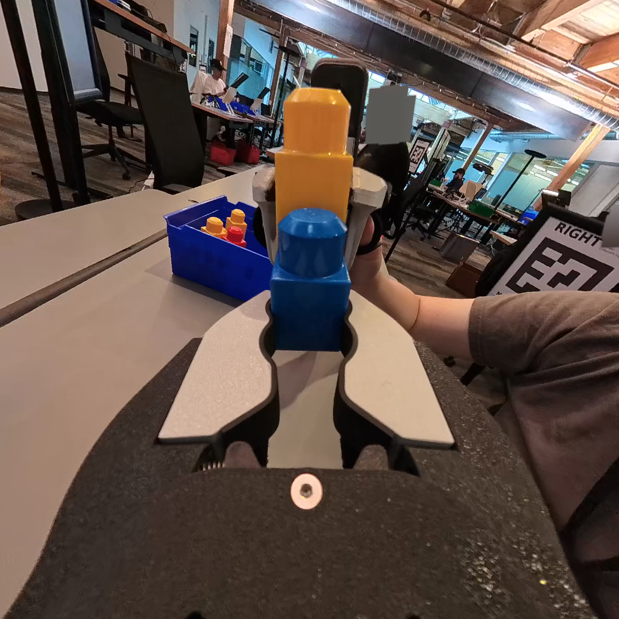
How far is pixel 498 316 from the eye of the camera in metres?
0.38

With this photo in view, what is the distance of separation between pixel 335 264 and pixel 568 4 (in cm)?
588.0

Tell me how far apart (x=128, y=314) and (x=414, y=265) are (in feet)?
11.39

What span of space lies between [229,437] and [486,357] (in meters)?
0.44

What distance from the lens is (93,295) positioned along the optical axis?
36.1 cm

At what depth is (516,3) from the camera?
381.9 cm

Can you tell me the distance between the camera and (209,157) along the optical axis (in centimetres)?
436.6

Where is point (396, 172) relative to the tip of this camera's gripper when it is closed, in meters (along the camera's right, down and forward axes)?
(0.659, -1.024, 1.814)

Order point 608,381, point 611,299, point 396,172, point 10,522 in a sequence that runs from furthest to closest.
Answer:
point 396,172, point 611,299, point 608,381, point 10,522

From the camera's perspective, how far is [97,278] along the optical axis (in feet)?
1.28

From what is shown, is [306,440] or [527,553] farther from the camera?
[306,440]

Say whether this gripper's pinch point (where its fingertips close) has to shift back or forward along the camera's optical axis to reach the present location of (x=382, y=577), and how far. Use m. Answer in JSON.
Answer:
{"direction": "back", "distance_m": 0.105}

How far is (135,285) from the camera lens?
403 millimetres

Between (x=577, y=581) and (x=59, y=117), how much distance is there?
293.3 cm

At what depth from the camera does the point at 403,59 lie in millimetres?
4695

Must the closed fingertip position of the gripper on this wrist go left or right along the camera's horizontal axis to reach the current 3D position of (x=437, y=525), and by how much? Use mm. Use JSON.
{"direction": "right", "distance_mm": 23}

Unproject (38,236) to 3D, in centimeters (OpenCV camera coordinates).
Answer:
(-43.8, -11.9, 42.0)

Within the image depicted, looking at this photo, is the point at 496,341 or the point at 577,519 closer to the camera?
the point at 577,519

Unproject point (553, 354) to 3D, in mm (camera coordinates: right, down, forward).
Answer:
(309, 57, 330)

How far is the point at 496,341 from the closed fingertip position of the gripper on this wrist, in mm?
359

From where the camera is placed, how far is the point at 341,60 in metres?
0.20

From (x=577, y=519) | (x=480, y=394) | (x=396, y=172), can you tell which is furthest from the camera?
(x=396, y=172)

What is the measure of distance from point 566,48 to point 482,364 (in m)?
6.78

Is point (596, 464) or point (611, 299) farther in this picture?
point (611, 299)

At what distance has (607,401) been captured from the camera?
11.14 inches

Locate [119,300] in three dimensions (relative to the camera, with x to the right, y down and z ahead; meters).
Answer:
(-0.270, -0.013, 0.370)

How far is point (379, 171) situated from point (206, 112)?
2983 millimetres
